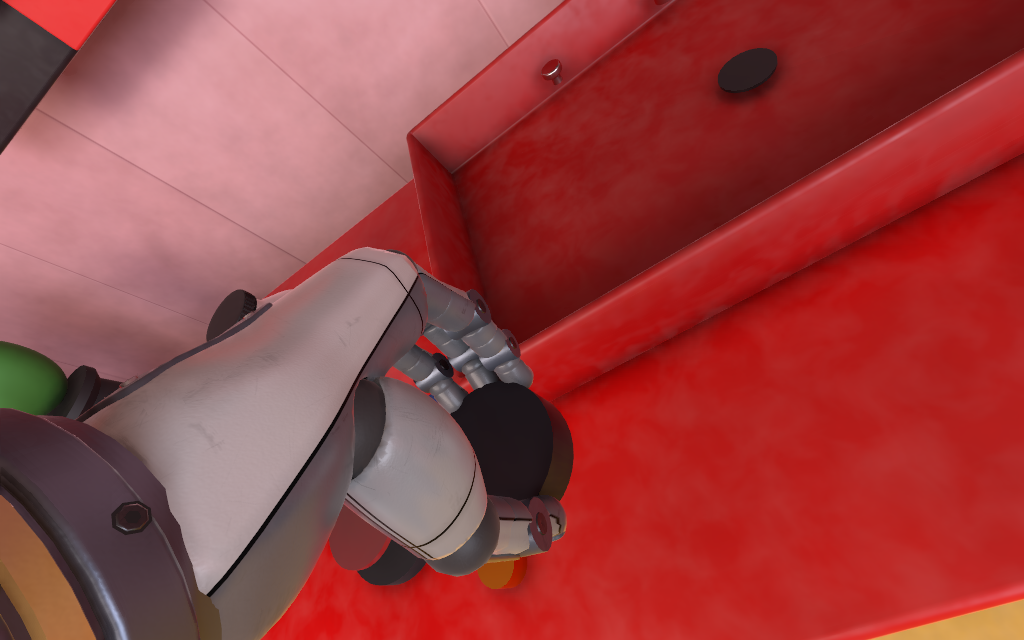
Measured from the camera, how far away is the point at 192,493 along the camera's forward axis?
6.2 centimetres

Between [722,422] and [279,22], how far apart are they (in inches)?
50.64

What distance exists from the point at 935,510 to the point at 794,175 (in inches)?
13.83

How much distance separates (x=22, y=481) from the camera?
5.0 centimetres

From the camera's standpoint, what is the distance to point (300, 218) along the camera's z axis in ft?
4.955

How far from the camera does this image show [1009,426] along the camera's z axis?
0.351m

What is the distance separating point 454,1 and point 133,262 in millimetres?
1303

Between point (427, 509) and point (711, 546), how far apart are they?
1.375 feet

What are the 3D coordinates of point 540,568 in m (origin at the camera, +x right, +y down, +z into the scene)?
(0.031, 0.275, 0.501)

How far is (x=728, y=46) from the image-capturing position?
64.7 cm

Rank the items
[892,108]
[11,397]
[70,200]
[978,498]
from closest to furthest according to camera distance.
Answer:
1. [978,498]
2. [892,108]
3. [11,397]
4. [70,200]

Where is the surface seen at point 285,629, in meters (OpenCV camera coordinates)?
(-0.332, 0.454, 0.665)

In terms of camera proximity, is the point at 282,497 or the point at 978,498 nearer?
the point at 282,497

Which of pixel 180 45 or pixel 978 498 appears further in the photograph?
pixel 180 45

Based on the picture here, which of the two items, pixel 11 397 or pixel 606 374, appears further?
pixel 11 397

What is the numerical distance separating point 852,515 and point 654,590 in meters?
0.185

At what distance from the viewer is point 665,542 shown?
44.6 cm

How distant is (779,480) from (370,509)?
1.429ft

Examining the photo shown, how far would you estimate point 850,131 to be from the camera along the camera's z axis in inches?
19.69

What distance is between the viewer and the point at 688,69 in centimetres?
67.1

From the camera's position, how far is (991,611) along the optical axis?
2.951 ft

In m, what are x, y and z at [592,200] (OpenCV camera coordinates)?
(0.118, -0.176, 0.667)

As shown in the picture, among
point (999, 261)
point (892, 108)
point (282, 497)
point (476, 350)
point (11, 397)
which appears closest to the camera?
point (282, 497)
